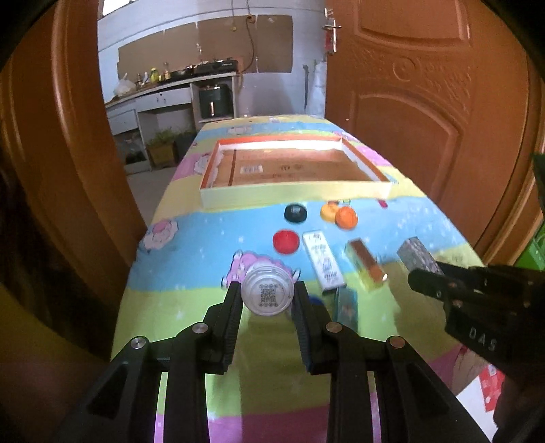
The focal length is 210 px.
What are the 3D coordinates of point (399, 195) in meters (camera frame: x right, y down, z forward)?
(0.240, -0.071, 0.331)

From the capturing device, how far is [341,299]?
17.9 centimetres

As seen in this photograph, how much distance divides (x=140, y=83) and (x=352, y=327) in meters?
2.391

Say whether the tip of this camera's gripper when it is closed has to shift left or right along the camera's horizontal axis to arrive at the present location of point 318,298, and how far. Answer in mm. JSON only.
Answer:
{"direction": "right", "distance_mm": 48}

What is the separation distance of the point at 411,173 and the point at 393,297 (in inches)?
23.86

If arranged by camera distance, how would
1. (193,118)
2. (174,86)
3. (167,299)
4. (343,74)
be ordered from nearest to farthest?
(167,299) < (343,74) < (174,86) < (193,118)

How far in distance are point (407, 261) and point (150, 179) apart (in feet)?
6.173

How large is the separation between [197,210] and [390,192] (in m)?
0.335

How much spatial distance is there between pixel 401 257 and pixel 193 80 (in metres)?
1.680

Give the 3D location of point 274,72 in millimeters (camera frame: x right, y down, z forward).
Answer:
(52, -1556, 1591)

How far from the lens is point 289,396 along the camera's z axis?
12.8cm

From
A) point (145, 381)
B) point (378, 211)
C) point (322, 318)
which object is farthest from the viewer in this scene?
point (378, 211)

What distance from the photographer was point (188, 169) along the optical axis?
41.4cm

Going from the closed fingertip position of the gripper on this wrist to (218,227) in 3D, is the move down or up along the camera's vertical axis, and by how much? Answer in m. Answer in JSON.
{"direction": "up", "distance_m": 0.042}

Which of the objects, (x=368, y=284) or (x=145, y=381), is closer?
(x=145, y=381)

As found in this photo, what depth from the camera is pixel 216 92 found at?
1391 mm

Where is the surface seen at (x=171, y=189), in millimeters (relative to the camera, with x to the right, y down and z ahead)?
(-184, -83, 358)

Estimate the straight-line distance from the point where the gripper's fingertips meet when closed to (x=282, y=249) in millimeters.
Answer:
107

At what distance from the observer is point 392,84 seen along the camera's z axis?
489 millimetres

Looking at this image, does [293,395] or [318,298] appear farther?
[318,298]

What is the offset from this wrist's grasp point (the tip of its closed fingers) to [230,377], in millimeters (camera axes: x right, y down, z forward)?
(-31, 82, 9)

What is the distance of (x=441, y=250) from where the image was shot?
23.0cm

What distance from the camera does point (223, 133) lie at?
0.613m

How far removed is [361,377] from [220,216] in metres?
0.266

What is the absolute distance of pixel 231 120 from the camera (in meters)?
0.749

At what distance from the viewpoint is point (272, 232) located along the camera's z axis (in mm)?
263

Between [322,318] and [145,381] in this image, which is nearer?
[145,381]
